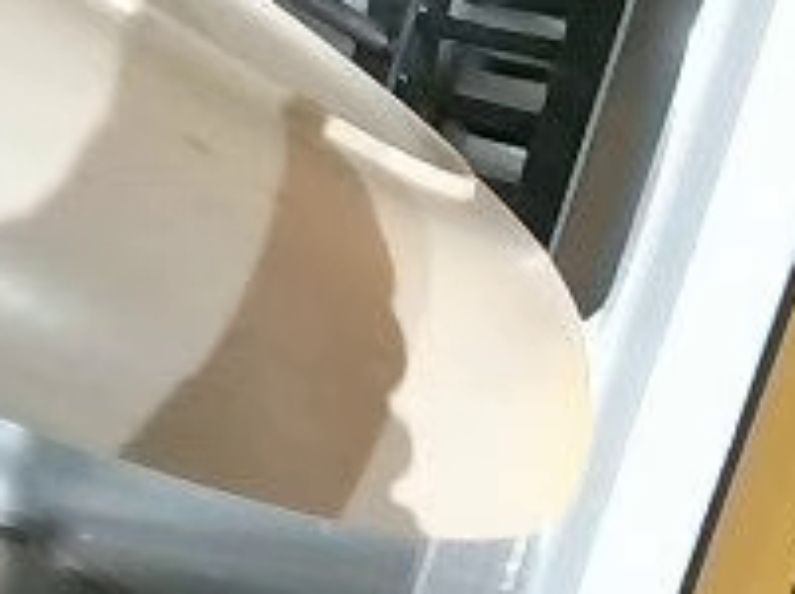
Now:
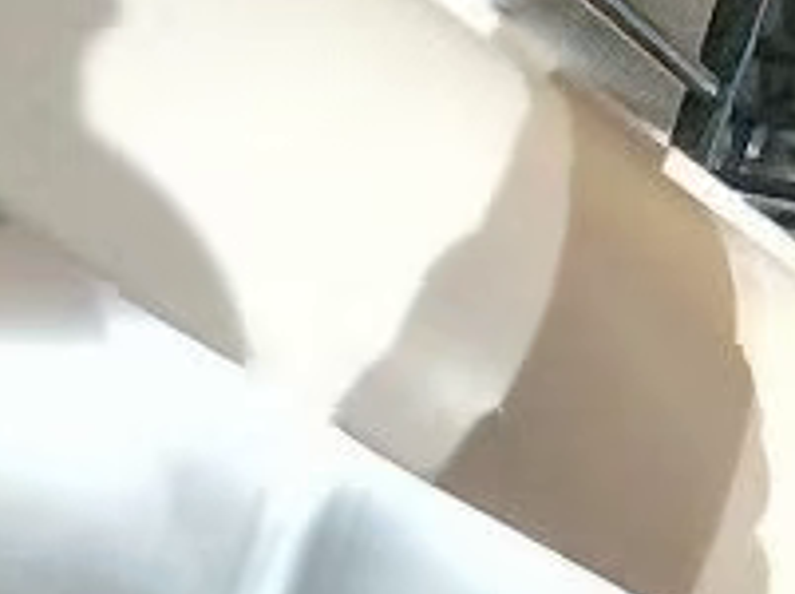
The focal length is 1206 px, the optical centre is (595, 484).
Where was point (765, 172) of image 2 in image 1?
[470, 17]
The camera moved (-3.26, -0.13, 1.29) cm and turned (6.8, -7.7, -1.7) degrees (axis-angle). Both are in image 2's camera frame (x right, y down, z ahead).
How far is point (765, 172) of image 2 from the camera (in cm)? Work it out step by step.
Match in image 1: (470, 17)
Lens distortion: small
With the camera's turn undone = (470, 17) rotated by (-6.8, 7.7, 1.7) degrees = (646, 176)
Shift in x = 646 − 765 = -119 px
Pixels from centre = 646 − 595 = 51 px
Depth = (focal length × move right − pixels from centre × move ahead) ÷ shift = (1206 × (-3.26) − 51 × 1.29) ÷ (-119) = (-3931.56 − 65.79) ÷ (-119) = -3997.35 ÷ (-119) = 33.6 cm
